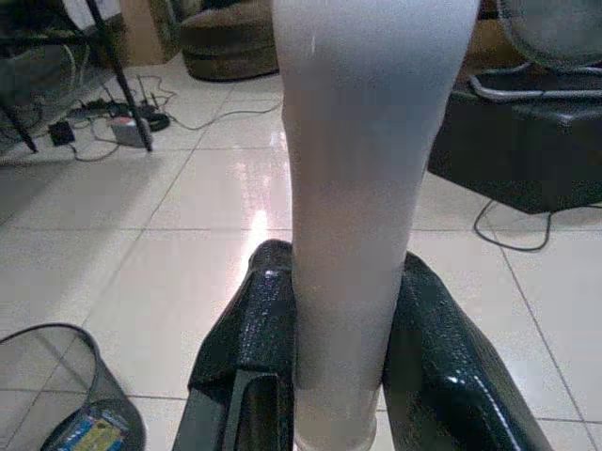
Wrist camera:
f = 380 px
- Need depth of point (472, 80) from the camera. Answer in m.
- 1.085 m or so.
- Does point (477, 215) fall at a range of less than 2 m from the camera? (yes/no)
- yes
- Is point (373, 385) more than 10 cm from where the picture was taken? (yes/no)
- no
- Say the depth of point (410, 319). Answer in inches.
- Roughly 2.6 in.
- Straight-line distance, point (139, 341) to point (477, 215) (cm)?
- Close to 94.2 cm.
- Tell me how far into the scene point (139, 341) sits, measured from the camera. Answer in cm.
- The depth is 86.3 cm.
